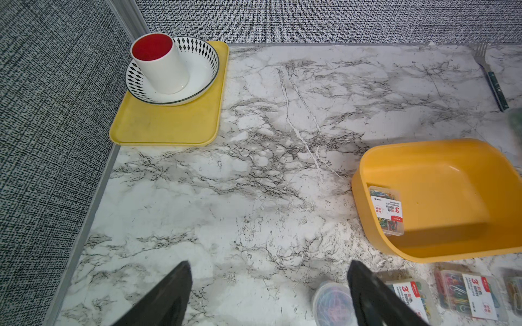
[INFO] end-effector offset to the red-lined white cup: Left: 226 millimetres / up: 114 millimetres / forward: 364 millimetres
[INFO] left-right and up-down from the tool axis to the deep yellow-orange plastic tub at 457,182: Right: 351 millimetres / down: 88 millimetres
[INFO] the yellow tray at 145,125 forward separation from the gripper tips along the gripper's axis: 314 millimetres
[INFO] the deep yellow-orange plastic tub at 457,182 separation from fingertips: 426 millimetres
